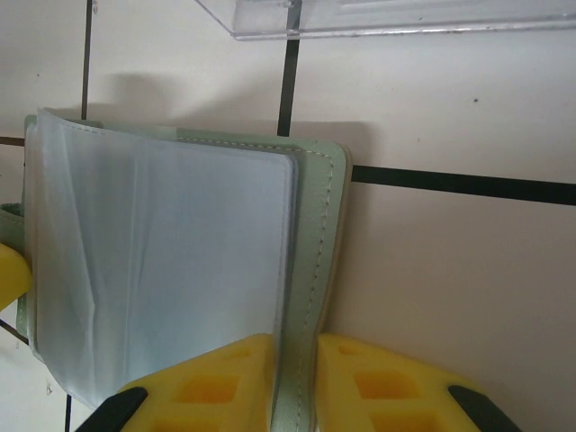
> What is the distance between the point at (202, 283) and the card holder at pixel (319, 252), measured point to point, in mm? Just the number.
40
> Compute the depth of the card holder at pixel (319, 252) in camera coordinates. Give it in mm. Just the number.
88
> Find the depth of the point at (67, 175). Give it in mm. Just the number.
142
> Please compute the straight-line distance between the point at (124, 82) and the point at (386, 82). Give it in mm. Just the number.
99
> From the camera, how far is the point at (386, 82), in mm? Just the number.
81
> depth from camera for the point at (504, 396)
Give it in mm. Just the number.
71
